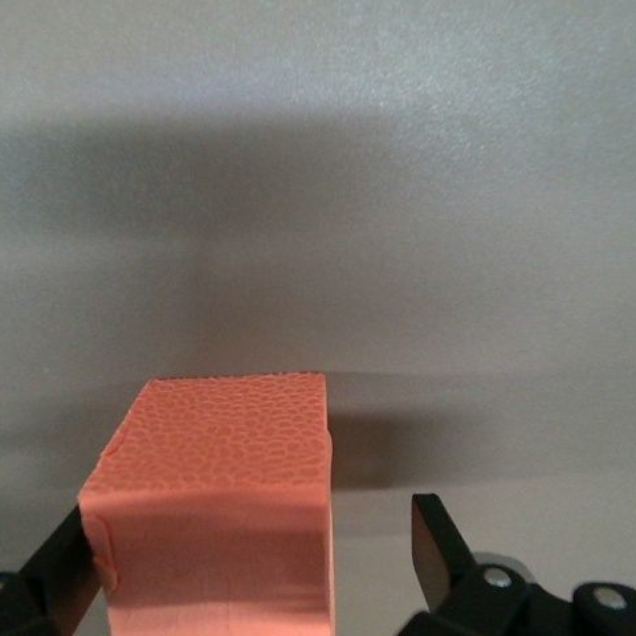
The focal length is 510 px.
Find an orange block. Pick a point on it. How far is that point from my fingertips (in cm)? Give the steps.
Where the fingertips would meet: pixel (262, 506), depth ≈ 16.4 cm
Orange block: pixel (206, 497), depth ≈ 11.6 cm
Ahead = object depth - fingertip depth = 11.6 - 16.4 = -4.8 cm
Right of the fingertips ≈ -1.0 cm
Down from the fingertips ≈ -2.0 cm
Total distance = sqrt(ahead^2 + right^2 + down^2) = sqrt((-4.8)^2 + (-1.0)^2 + (-2.0)^2) = 5.3 cm
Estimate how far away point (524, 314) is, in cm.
16.0
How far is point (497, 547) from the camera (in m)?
0.191
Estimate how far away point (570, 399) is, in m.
0.170
